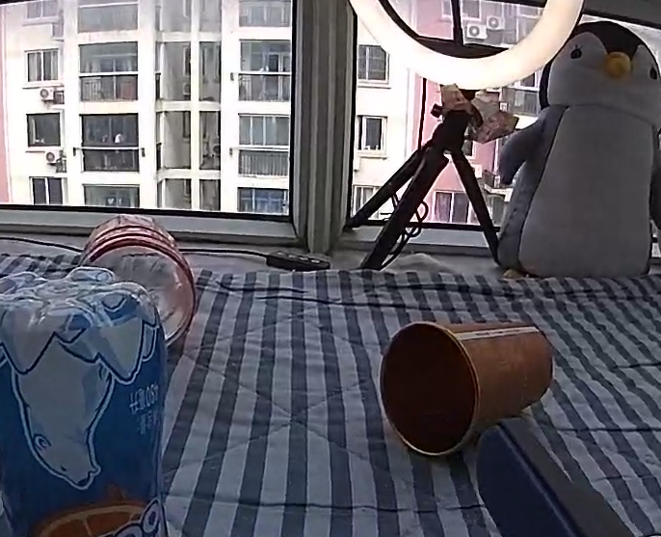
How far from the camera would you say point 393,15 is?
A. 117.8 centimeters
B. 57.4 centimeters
B. 57.4 centimeters
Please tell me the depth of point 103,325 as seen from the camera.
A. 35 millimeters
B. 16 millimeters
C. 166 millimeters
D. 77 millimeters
C. 166 millimeters
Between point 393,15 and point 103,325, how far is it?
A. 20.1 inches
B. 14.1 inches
A. 20.1 inches
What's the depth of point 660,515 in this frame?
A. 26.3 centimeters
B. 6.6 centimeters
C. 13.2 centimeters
A. 26.3 centimeters
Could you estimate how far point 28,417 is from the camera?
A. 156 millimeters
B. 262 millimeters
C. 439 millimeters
A. 156 millimeters
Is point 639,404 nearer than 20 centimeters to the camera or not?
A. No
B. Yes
A. No
